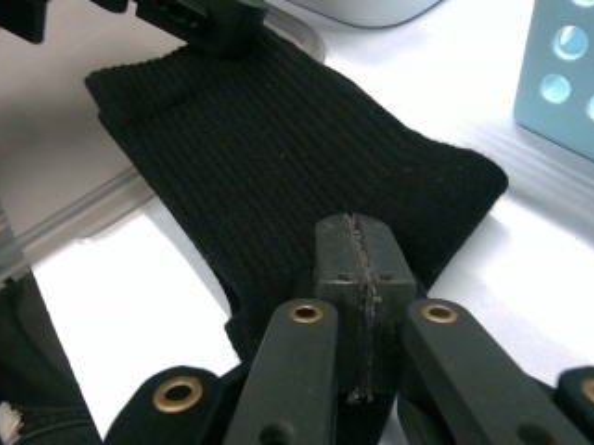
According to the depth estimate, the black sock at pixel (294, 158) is 12.3 cm from the camera.
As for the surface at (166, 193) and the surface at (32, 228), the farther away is the surface at (32, 228).
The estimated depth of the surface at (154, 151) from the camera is 13.6 cm.
